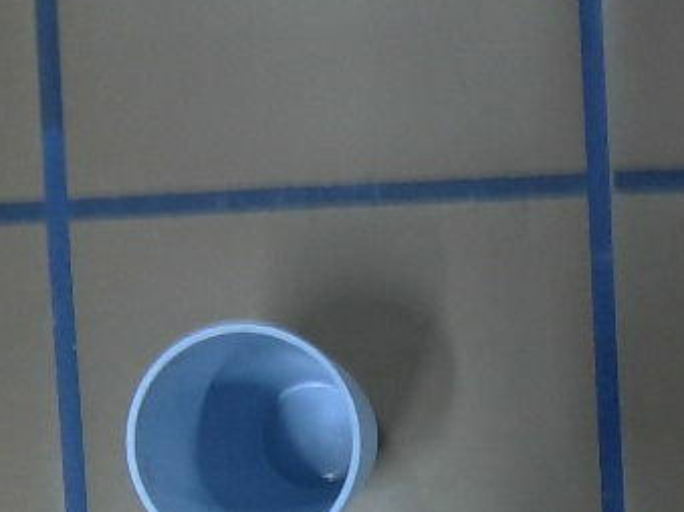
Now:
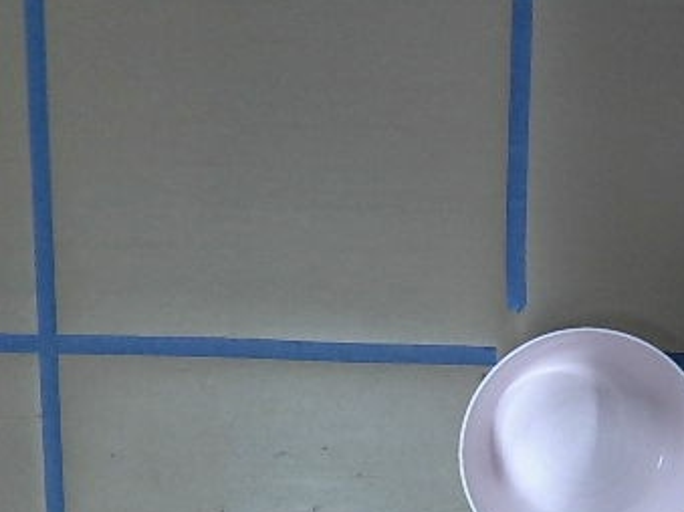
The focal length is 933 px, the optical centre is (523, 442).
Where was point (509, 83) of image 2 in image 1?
[598, 426]
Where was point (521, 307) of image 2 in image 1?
out of view
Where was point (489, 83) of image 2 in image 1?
[576, 428]
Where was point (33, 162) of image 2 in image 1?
out of view
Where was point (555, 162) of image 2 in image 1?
[656, 506]
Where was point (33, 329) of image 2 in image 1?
out of view
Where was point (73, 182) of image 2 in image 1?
out of view
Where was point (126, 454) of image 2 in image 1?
out of view
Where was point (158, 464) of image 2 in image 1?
out of view
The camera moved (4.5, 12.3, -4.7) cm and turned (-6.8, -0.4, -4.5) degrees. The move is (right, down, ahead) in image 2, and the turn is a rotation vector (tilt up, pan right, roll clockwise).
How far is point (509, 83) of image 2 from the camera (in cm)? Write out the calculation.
In image 1: (598, 426)
Lens distortion: small
With the camera's turn undone = (598, 426) rotated by (6.8, 0.4, 4.5) degrees = (611, 321)
Shift in y = 321 − 83 = 238 px
Pixels from centre = 321 − 442 = -121 px
Depth = (focal length × move down − pixels from centre × move ahead) / shift = (933 × 12.3 − (-121) × (-4.7)) / 238 = (11475.9 − 568.7) / 238 = 10907.2 / 238 = 45.8 cm
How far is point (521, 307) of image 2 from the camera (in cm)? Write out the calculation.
In image 1: out of view, so can't triangulate
Estimated depth ≈ 47.2 cm
